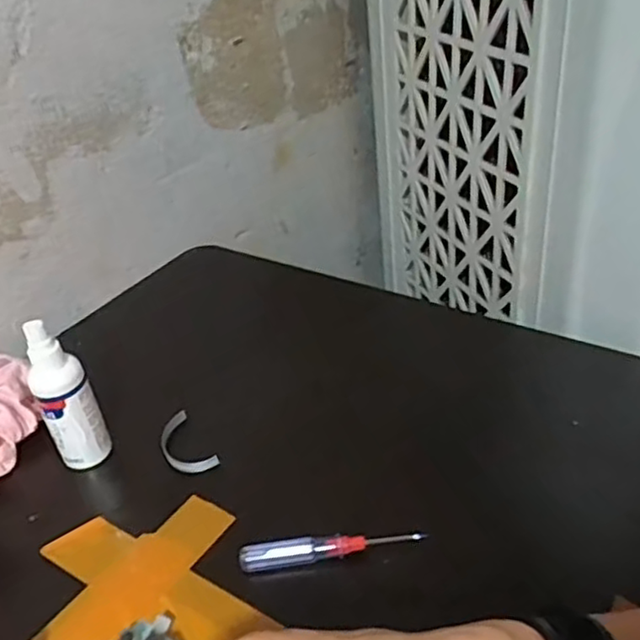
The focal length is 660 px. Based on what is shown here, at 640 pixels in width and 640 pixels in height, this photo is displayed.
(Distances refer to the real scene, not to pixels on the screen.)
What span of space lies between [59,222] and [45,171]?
5.3 cm

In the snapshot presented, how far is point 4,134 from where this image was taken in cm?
59.2

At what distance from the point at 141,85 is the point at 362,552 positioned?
1.734 ft

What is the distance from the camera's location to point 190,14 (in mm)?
737

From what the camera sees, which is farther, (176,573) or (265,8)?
(265,8)

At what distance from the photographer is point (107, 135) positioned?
68.4 cm

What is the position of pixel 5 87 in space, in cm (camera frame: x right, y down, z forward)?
(-27.5, -20.4, 58.2)

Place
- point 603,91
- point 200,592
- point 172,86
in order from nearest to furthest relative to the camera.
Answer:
point 200,592 < point 603,91 < point 172,86

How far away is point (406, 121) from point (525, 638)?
28.01 inches

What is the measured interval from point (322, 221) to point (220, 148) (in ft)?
0.939

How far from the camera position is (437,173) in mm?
859

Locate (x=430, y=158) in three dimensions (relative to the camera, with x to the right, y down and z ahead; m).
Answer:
(0.143, -0.208, 0.858)

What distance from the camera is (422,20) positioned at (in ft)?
2.560

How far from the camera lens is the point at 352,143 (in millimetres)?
1075

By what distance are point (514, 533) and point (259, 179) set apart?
1.846 ft

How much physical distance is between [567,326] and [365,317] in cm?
24.7

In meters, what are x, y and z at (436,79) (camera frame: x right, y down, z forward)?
(0.139, -0.286, 0.790)

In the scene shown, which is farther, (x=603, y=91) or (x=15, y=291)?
(x=15, y=291)

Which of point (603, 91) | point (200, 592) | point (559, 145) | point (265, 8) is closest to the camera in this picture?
point (200, 592)

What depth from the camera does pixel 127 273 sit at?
758 mm

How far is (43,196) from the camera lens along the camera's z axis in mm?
641

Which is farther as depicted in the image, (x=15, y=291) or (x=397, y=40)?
(x=397, y=40)

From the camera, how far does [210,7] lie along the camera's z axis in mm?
754
